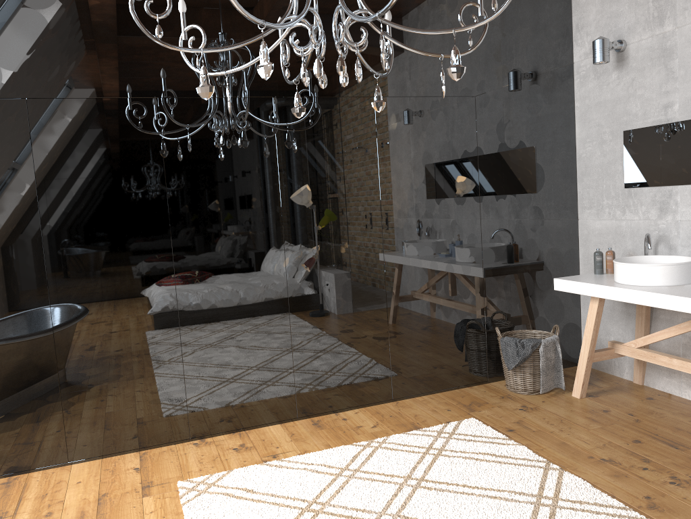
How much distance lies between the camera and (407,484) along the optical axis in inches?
111

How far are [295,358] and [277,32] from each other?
198 cm

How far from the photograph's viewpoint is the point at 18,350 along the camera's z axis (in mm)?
3203

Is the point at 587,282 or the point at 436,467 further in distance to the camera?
the point at 587,282

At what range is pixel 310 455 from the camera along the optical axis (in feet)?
10.6

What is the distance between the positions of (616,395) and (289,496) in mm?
2275

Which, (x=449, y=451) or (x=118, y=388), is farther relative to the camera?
(x=118, y=388)

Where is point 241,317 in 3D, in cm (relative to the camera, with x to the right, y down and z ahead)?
(-62, 35, 361)

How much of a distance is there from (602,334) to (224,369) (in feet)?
8.80

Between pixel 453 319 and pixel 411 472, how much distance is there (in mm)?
1406

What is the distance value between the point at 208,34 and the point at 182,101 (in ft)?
1.37

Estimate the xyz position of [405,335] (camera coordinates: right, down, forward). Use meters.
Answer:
(0.40, 0.51, 4.00)

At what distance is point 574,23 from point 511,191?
1.30 metres

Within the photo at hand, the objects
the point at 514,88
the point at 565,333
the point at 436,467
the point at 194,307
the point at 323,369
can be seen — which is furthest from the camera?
the point at 565,333

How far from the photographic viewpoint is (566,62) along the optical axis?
430cm

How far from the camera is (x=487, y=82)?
13.4 ft

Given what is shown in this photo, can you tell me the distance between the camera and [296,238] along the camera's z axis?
369 centimetres

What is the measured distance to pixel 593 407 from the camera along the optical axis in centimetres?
366

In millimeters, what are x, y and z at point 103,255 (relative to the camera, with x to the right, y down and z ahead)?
(-1341, -21, 3317)

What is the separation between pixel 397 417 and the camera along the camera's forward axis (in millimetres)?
3719

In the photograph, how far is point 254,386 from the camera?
3.67 m

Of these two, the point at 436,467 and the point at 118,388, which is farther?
the point at 118,388

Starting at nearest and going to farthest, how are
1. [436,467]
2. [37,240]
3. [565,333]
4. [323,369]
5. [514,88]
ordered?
[436,467] → [37,240] → [323,369] → [514,88] → [565,333]
